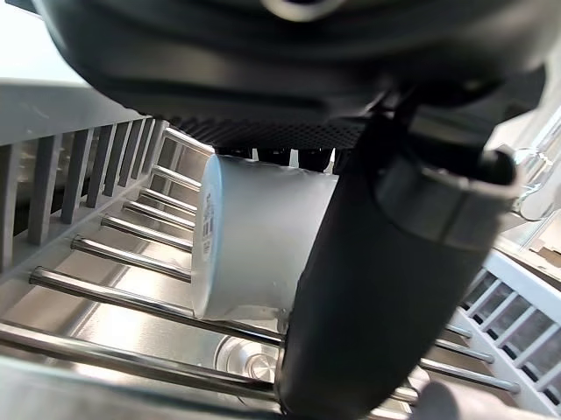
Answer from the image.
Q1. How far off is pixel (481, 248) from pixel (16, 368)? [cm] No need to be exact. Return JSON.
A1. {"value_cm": 12}

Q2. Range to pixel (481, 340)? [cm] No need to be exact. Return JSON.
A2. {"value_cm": 24}

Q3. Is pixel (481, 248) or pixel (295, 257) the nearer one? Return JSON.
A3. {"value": "pixel (481, 248)"}

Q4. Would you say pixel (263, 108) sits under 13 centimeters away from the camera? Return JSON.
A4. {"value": true}

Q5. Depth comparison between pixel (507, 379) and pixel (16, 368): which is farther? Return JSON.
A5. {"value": "pixel (507, 379)"}

